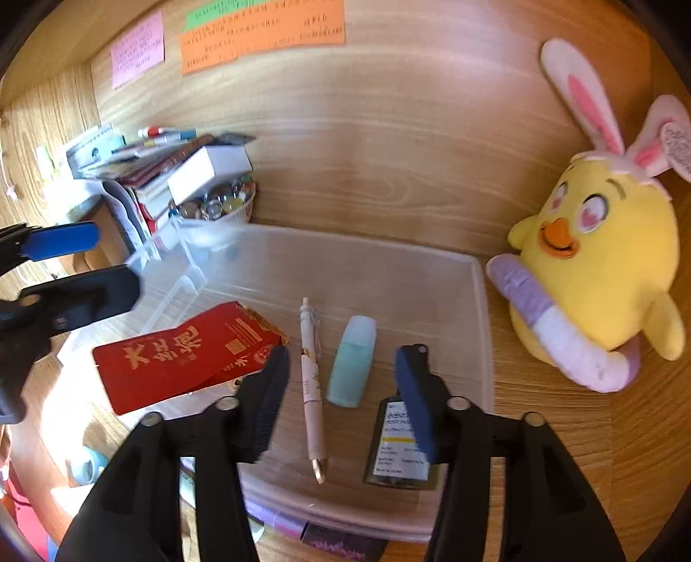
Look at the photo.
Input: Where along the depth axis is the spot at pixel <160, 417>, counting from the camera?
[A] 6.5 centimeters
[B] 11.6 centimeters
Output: [A]
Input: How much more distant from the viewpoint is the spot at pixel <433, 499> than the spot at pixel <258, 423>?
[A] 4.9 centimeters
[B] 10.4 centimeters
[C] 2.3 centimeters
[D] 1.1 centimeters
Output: [A]
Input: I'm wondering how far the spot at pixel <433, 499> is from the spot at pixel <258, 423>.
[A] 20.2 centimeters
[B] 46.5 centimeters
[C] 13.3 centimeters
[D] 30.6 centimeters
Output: [C]
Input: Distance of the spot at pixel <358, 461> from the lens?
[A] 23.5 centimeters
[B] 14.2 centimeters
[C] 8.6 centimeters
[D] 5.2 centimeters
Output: [B]
